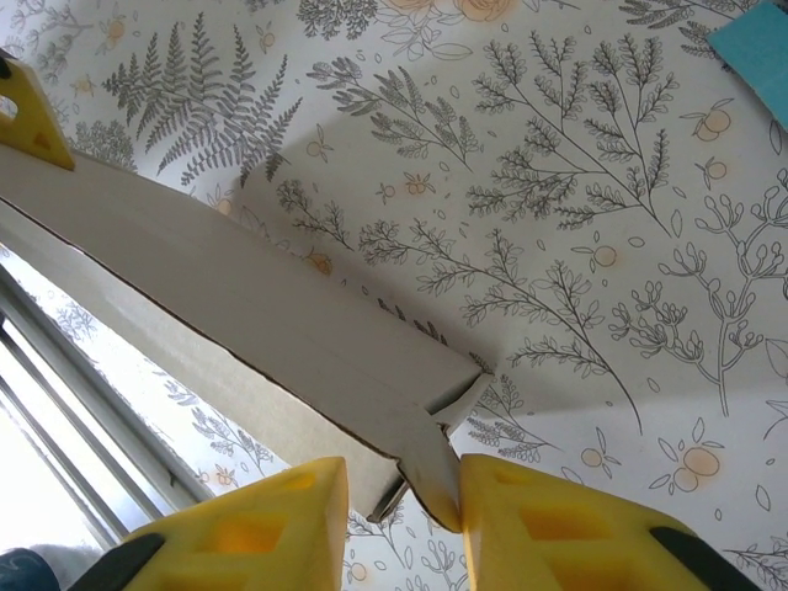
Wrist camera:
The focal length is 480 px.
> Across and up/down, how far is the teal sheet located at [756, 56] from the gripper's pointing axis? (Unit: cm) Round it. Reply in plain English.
In the gripper's frame, pointing the fingers straight at the teal sheet located at [756, 56] calls for a shift of 14 cm to the right and 8 cm up.
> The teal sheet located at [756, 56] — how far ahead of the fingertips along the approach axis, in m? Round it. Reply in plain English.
For the fingertips to be even with the teal sheet located at [756, 56], the arm must advance 0.13 m.
